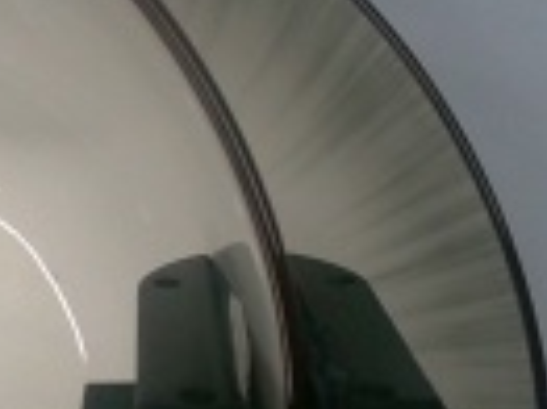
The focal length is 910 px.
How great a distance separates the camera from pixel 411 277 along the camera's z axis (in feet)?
0.416

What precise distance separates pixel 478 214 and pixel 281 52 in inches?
1.34

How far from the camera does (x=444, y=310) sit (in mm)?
126

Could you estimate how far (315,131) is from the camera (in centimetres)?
12.8

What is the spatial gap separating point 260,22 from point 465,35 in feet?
0.129

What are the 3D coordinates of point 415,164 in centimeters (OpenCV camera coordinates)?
(1.9, -0.5, 12.6)

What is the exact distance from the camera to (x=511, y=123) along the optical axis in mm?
147

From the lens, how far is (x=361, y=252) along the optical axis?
12.9cm

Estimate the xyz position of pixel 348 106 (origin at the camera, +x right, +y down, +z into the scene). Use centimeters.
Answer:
(1.0, -1.3, 12.6)

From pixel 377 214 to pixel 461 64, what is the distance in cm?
3.4

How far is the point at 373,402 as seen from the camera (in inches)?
2.85

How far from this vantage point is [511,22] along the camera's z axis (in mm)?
148

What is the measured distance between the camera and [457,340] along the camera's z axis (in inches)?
4.92

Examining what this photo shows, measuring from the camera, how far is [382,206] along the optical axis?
127 millimetres

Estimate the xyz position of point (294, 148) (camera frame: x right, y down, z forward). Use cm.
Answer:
(0.3, -0.8, 12.9)
